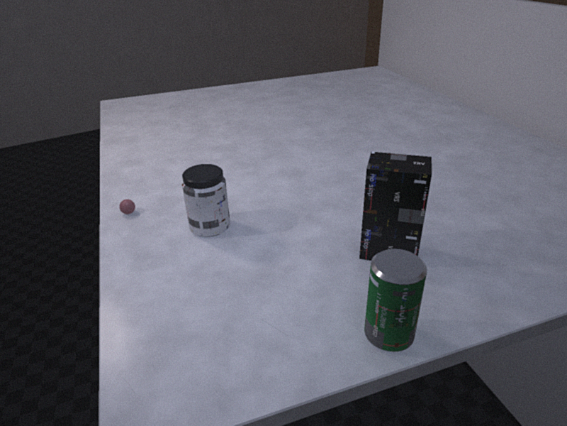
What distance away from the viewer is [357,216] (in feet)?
2.760

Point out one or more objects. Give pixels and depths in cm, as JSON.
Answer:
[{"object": "jar", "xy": [205, 199], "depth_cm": 75.0}, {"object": "can", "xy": [394, 299], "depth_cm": 51.6}, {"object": "box", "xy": [394, 203], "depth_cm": 66.0}, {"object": "ball", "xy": [127, 206], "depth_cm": 85.4}]

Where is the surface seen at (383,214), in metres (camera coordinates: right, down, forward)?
(0.154, 0.002, 0.674)

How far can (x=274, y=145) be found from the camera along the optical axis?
44.77 inches

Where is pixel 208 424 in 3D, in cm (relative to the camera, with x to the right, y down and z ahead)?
(-8.4, 23.6, 49.1)

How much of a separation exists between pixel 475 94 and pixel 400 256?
98.5cm

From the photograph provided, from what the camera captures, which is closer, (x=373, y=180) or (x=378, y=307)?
(x=378, y=307)

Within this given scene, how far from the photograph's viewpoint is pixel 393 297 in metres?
0.515

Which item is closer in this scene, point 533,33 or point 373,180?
point 373,180

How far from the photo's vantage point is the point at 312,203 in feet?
2.914

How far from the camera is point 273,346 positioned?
1.905ft

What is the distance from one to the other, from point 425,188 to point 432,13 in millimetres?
1042

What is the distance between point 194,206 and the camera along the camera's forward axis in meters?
0.760

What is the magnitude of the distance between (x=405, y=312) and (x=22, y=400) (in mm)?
1576

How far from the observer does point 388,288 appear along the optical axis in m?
0.511

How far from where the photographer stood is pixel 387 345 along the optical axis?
55.8cm

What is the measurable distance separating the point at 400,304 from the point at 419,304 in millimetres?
34

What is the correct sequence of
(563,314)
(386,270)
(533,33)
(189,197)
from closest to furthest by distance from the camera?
(386,270), (563,314), (189,197), (533,33)
